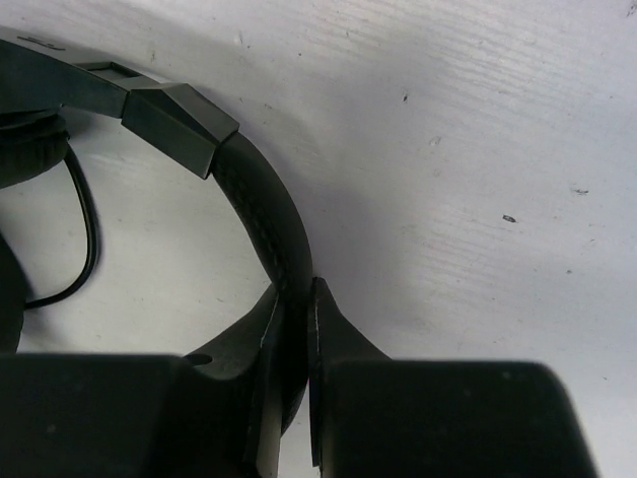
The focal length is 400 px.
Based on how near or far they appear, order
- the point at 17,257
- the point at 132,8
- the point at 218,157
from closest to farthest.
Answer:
1. the point at 218,157
2. the point at 132,8
3. the point at 17,257

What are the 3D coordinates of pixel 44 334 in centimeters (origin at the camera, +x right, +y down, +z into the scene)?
(-12.9, 4.5, 18.4)

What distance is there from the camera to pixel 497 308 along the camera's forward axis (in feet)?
0.462

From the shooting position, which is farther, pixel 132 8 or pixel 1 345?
pixel 1 345

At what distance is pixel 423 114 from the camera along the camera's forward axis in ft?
0.398

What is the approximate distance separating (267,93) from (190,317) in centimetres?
9.5

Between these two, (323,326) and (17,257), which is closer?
(323,326)

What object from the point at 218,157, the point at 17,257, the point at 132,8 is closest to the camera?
the point at 218,157

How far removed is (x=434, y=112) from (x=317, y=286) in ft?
0.225

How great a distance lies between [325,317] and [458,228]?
0.183 feet

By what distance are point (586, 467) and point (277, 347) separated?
7.7 centimetres

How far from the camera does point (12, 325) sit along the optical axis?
0.566 ft

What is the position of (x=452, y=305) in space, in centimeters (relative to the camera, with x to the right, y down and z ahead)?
(4.9, 2.4, 14.3)

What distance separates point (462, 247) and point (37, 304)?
0.182m

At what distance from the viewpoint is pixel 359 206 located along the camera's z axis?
5.34 inches

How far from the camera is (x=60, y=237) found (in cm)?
16.1

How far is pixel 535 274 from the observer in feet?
0.440

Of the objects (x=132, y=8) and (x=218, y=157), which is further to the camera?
(x=132, y=8)

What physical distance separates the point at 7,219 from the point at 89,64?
9.3 centimetres

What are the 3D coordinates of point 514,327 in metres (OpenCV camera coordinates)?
(0.071, 0.032, 0.142)

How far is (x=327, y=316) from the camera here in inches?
4.44

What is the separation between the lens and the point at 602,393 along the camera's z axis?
0.146 metres

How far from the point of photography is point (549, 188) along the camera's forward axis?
123 mm
